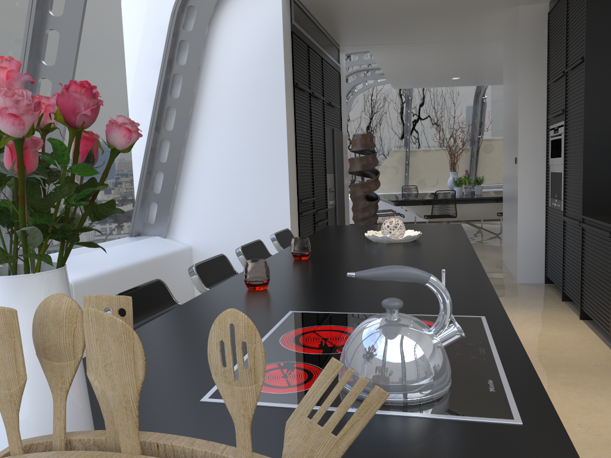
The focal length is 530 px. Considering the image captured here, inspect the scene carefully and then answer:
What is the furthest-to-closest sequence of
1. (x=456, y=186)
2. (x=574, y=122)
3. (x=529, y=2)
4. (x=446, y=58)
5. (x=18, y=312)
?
(x=456, y=186)
(x=446, y=58)
(x=529, y=2)
(x=574, y=122)
(x=18, y=312)

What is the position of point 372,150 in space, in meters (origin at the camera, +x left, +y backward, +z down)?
(-1.02, -8.09, -1.20)

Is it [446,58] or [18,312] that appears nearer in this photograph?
[18,312]

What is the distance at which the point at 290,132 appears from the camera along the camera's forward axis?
473cm

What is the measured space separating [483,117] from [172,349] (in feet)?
38.5

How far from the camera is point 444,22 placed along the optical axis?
5951 millimetres

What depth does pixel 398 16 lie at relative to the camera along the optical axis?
5678 mm

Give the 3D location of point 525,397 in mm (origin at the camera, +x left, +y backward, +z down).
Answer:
(-396, -951, 303)

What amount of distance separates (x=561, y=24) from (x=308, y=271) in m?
4.04

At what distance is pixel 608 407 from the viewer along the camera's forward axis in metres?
2.76

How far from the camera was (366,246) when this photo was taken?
2.92 meters

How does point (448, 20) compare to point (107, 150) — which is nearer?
point (107, 150)

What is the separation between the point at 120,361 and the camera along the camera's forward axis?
49cm

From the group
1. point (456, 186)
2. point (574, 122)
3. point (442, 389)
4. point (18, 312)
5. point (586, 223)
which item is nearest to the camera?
point (18, 312)

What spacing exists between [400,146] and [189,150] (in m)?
8.28

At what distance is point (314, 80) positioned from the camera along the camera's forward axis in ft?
18.3

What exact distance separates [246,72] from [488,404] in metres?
4.18

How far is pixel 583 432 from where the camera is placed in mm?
2508

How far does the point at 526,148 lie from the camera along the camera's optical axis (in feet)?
18.3

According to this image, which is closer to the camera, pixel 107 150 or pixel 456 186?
pixel 107 150

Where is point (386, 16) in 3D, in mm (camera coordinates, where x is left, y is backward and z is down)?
(-871, -5660, -2269)

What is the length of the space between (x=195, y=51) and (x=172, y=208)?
144 cm

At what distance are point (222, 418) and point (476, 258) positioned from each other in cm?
177
